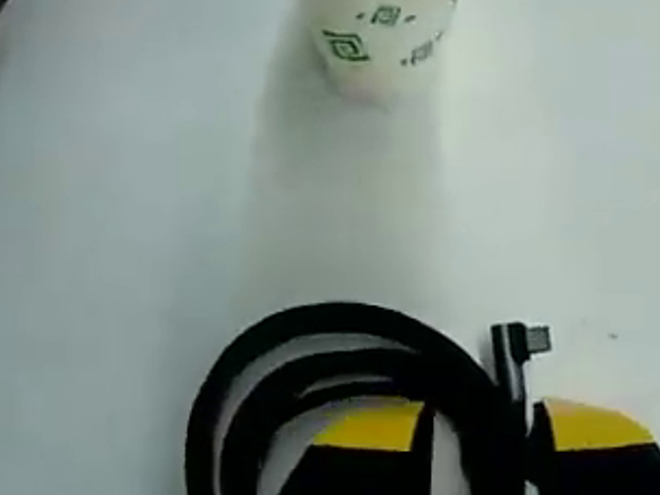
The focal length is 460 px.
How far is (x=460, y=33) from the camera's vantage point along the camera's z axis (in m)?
0.204

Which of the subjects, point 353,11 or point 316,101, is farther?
point 316,101

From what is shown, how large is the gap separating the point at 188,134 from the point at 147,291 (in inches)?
2.95

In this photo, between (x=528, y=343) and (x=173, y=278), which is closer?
(x=528, y=343)

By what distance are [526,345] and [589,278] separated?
0.129ft

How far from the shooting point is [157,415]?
0.525ft

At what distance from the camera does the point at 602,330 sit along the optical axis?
13.9 centimetres

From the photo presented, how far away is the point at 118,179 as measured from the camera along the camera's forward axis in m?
0.207

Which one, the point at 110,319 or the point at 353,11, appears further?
the point at 110,319

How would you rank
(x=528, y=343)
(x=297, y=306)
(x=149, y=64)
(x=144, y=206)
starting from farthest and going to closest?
(x=149, y=64) > (x=144, y=206) > (x=297, y=306) > (x=528, y=343)

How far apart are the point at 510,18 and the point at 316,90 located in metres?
0.107

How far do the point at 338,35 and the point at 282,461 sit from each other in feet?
0.483

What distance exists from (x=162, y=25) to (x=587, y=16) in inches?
9.88

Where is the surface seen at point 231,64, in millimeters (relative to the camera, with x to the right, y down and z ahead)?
(-55, -90, 223)

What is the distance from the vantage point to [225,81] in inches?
8.59

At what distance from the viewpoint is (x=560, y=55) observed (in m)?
0.189

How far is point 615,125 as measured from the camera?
6.64 inches

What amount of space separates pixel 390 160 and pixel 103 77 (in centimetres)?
18.6

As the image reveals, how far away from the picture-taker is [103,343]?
175mm

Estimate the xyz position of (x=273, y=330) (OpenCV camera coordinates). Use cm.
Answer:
(-2.0, 2.8, 15.6)

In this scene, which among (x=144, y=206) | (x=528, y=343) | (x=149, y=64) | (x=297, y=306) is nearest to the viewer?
(x=528, y=343)

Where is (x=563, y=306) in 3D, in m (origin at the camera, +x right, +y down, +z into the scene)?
(0.080, 0.022, 0.146)

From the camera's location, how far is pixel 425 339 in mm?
145
